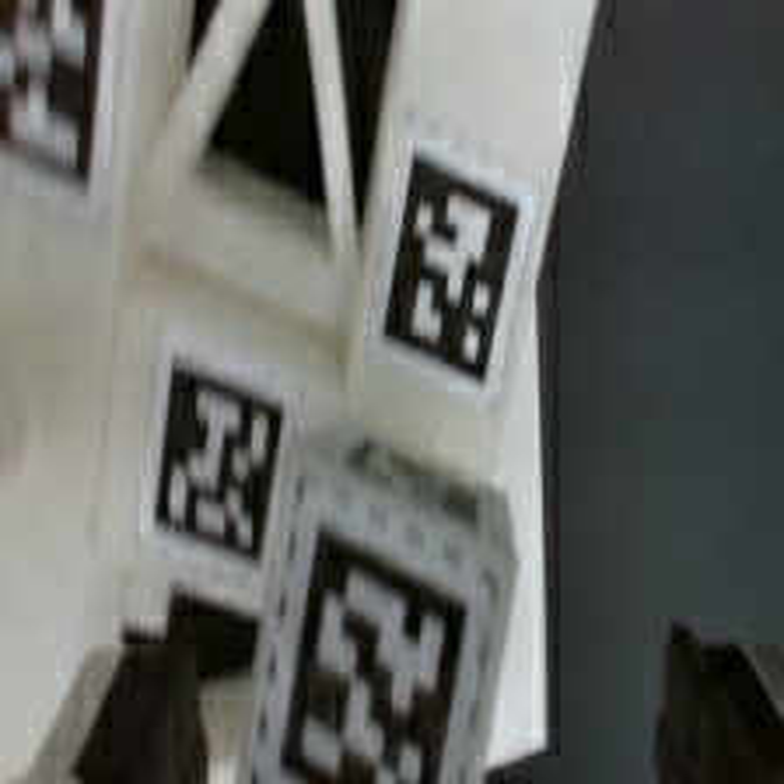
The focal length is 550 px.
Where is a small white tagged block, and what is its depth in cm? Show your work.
Pixel: (379, 649)
Edges: (268, 603), (503, 642)
Apparent size = sqrt((503 - 268)^2 + (642 - 603)^2) = 238 px
Physical size: about 3.3 cm
Distance = focal length * physical size / apparent size = 550 * 3.3 / 238 = 7.6 cm
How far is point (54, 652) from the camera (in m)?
0.11
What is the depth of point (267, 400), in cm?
10.5
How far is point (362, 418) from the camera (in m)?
0.11
